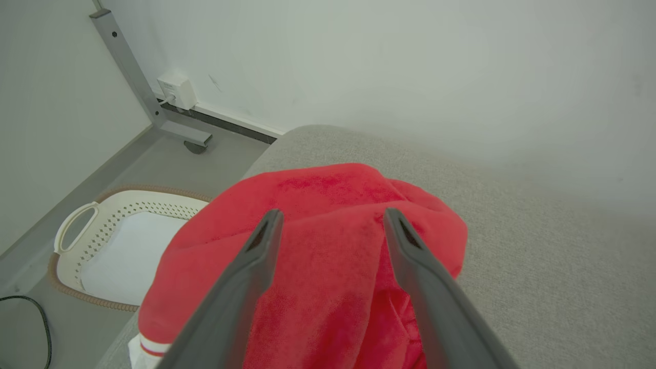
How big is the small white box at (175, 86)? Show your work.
Actual size ≈ 11.6 cm
Endpoints: (169, 72), (186, 109)
Size in the image = √((186 − 169)² + (109 − 72)²) = 41 px
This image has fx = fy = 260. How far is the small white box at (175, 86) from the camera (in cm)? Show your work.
Depth = focal length × actual size ÷ size in the image = 260 × 11.6 ÷ 41 = 73.6 cm
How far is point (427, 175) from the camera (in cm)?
31.2
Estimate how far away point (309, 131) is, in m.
0.378
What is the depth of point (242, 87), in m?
0.706
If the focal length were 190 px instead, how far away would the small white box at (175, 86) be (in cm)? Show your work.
Depth = focal length × actual size ÷ size in the image = 190 × 11.6 ÷ 41 = 53.8 cm
